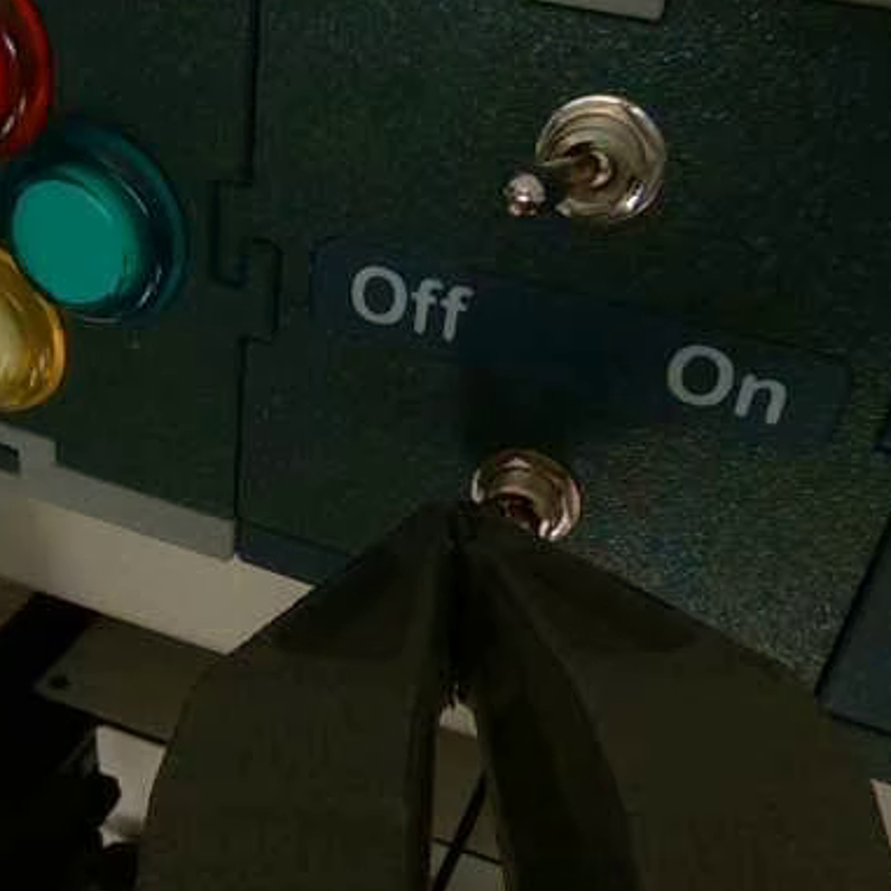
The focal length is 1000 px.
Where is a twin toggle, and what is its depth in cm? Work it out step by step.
Position in the image: (599, 162)
Edges: (534, 153), (665, 163)
Apparent size = √((665 − 534)² + (163 − 153)²) = 131 px
Physical size ≈ 1.7 cm
Depth = focal length × physical size / apparent size = 1000 × 1.7 / 131 = 13.0 cm
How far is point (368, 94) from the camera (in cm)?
14.2
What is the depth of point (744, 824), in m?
0.07
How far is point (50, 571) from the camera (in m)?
0.33
